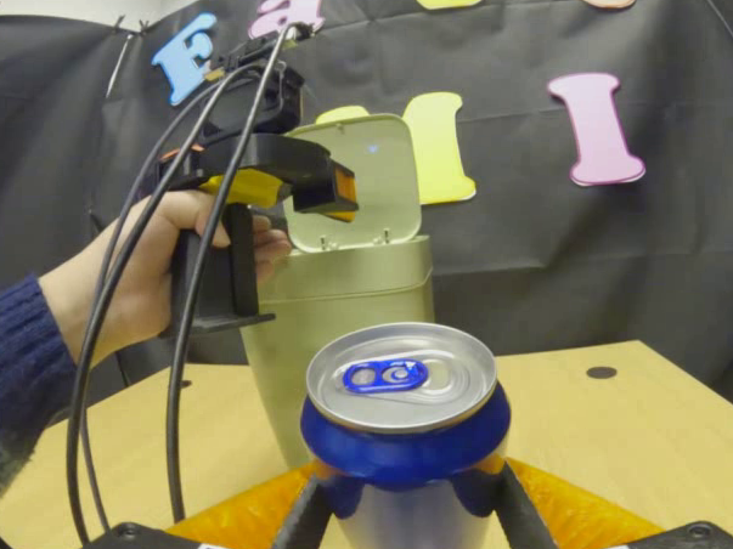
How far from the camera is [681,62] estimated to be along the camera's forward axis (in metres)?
0.536

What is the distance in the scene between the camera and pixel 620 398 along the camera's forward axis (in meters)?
0.455

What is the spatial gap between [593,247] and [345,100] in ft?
2.245

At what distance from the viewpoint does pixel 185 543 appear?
6.5 centimetres

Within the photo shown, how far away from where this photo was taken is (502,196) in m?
0.764

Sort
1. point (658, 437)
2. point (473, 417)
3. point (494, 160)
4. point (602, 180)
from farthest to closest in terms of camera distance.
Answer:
point (494, 160) → point (602, 180) → point (658, 437) → point (473, 417)

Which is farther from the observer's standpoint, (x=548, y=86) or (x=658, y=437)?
(x=548, y=86)

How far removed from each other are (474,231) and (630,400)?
487 millimetres

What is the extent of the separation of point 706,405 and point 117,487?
826mm

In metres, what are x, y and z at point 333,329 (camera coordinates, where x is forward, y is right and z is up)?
(0.352, -0.030, -0.057)

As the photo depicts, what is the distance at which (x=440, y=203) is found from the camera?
0.810 metres

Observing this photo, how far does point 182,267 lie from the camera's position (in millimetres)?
206

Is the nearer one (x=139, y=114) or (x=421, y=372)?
(x=421, y=372)

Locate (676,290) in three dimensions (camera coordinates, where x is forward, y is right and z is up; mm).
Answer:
(637, 653, -29)

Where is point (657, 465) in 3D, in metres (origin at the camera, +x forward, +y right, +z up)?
(0.282, 0.306, -0.233)

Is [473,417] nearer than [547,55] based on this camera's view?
Yes

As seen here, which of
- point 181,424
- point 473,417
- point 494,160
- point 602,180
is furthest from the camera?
point 494,160

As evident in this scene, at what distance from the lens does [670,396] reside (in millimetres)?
413

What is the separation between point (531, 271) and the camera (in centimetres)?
75.1

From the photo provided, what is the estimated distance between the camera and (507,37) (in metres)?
0.721

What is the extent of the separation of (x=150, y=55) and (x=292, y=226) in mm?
1090

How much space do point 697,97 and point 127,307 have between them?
104.4 centimetres

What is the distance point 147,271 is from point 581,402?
1.839 ft
